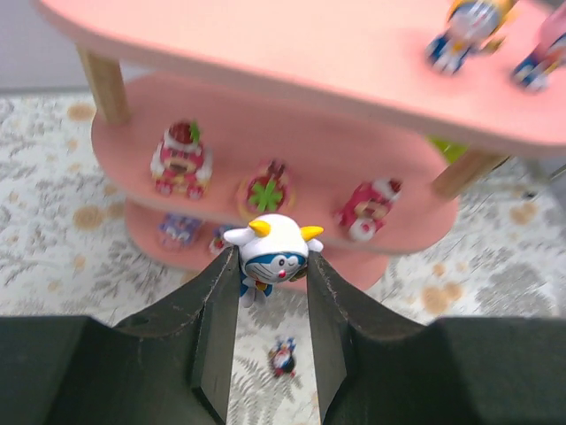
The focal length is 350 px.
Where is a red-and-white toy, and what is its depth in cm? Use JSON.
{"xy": [363, 214], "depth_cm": 31.2}
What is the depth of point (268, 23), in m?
0.198
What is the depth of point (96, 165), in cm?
53.6
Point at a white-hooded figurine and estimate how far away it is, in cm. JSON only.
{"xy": [274, 247], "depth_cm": 13.1}
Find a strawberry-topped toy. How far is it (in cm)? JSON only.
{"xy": [181, 163], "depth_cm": 28.6}
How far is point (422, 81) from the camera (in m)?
0.201
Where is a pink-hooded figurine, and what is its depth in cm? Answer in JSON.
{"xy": [531, 73], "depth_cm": 21.3}
